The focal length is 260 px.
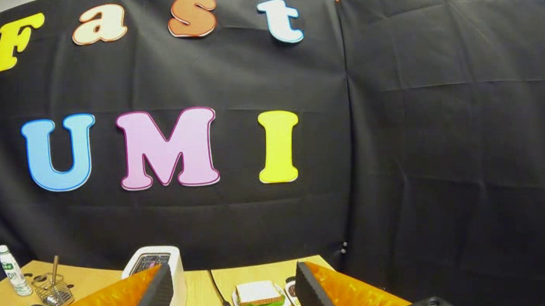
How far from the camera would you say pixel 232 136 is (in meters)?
0.92

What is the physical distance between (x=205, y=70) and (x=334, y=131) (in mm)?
612

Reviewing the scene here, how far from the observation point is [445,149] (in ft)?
2.42

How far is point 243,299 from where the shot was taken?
0.53m

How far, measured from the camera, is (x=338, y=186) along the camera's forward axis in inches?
42.57

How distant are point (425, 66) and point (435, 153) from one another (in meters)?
0.37

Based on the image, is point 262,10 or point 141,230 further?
point 262,10

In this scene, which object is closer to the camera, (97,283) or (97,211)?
(97,283)

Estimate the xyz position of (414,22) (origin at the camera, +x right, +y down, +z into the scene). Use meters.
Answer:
(0.628, -0.610, 0.787)

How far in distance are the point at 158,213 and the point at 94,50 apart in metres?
0.79

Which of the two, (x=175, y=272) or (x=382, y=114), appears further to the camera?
(x=382, y=114)

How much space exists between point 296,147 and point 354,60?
0.57 m

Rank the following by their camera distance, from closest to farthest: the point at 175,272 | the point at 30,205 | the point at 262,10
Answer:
the point at 175,272
the point at 30,205
the point at 262,10

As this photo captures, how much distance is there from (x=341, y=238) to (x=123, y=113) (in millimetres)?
1108

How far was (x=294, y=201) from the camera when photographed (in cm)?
100.1

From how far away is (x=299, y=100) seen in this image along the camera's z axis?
102.2 centimetres

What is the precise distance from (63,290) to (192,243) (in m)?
0.53

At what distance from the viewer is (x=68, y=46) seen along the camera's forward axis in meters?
0.67

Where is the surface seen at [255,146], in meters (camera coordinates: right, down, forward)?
(-0.064, -0.027, 0.947)

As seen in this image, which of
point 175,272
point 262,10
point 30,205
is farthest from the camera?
point 262,10

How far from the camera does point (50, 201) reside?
26.43 inches

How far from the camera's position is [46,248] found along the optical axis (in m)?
0.64

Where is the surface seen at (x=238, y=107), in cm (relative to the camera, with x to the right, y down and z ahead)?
(-12.4, -19.5, 93.2)
